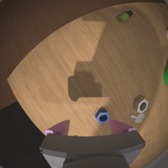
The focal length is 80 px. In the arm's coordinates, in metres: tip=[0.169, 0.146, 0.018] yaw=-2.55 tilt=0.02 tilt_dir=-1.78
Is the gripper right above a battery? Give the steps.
Battery: at (125, 16)
Spot straight below the gripper: (88, 110)
Gap right in the image ≈ 0.079 m
Gap up in the image ≈ 0.204 m
Image right, in the arm's axes = (cos(yaw), sin(yaw)) = (cos(-2.55), sin(-2.55)) = (-0.830, -0.558)
Image up, in the arm's axes = (-sin(yaw), cos(yaw)) = (0.558, -0.830)
Move = gap right × image right + gap up × image up = 0.079 × (-0.830, -0.558) + 0.204 × (0.558, -0.830) = (0.048, -0.213) m
New position = tip + move = (0.169, 0.146) + (0.048, -0.213) = (0.217, -0.067) m
Length of the move = √(0.048² + (-0.213)²) = 0.218 m
Lined up (within 0.02 m)? 0.218 ≥ 0.02, so no
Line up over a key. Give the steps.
Key: at (138, 117)
Spot straight below the gripper: (88, 110)
Gap right in the image ≈ 0.130 m
Gap up in the image ≈ -0.033 m
Image right, in the arm's axes = (cos(yaw), sin(yaw)) = (cos(-2.55), sin(-2.55)) = (-0.830, -0.558)
Image up, in the arm's axes = (-sin(yaw), cos(yaw)) = (0.558, -0.830)
Move = gap right × image right + gap up × image up = 0.130 × (-0.830, -0.558) + (-0.033) × (0.558, -0.830) = (-0.126, -0.045) m
New position = tip + move = (0.169, 0.146) + (-0.126, -0.045) = (0.043, 0.101) m
Length of the move = √((-0.126)² + (-0.045)²) = 0.134 m
Lined up before the move (within 0.02 m)? 0.134 ≥ 0.02, so no
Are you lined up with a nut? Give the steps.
Nut: at (103, 119)
Spot straight below the gripper: (88, 110)
Gap right in the image ≈ 0.032 m
Gap up in the image ≈ -0.020 m
Image right, in the arm's axes = (cos(yaw), sin(yaw)) = (cos(-2.55), sin(-2.55)) = (-0.830, -0.558)
Image up, in the arm's axes = (-sin(yaw), cos(yaw)) = (0.558, -0.830)
Move = gap right × image right + gap up × image up = 0.032 × (-0.830, -0.558) + (-0.020) × (0.558, -0.830) = (-0.038, -0.001) m
New position = tip + move = (0.169, 0.146) + (-0.038, -0.001) = (0.131, 0.145) m
Length of the move = √((-0.038)² + (-0.001)²) = 0.038 m
Lined up (within 0.02 m)? 0.038 ≥ 0.02, so no
